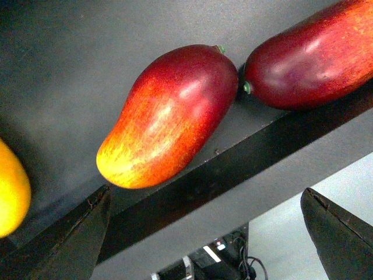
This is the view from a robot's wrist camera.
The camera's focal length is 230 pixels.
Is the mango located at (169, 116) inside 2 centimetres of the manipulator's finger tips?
No
